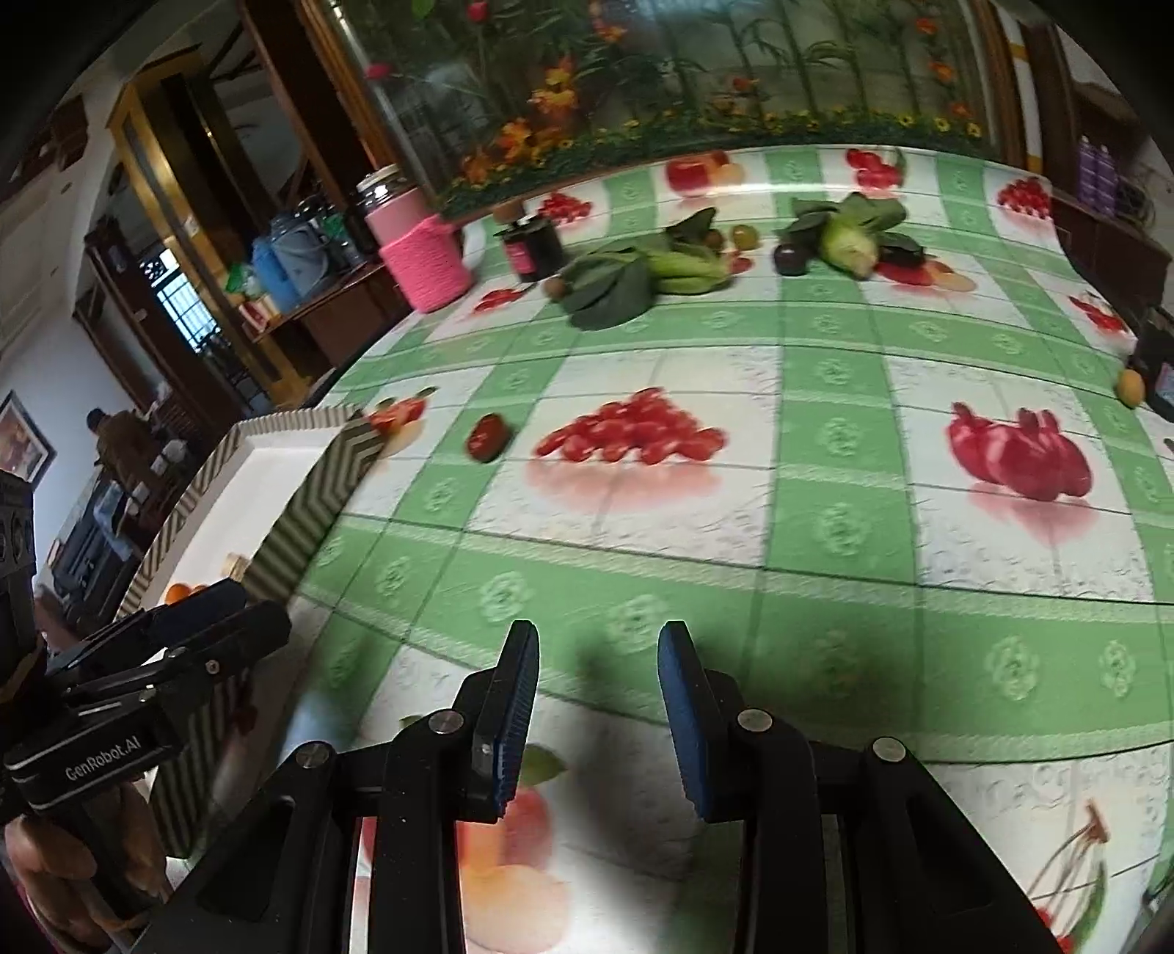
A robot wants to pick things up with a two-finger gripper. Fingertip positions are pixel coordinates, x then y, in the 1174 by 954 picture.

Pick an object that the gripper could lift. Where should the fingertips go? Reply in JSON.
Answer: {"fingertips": [[457, 486], [520, 407]]}

